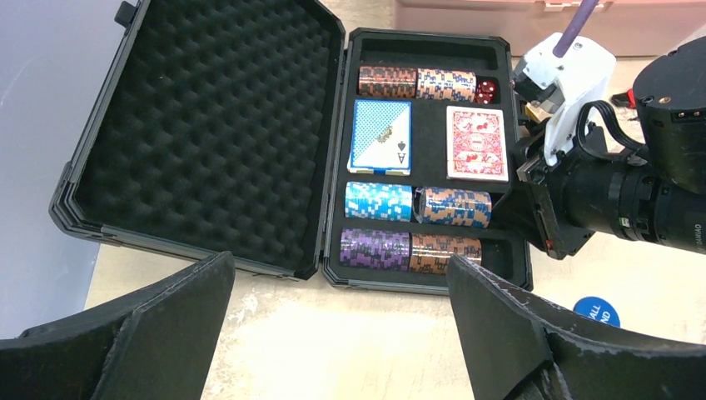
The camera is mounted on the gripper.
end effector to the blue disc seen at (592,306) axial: 3.8in
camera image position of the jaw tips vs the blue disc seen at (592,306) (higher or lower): higher
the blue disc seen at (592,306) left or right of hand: right
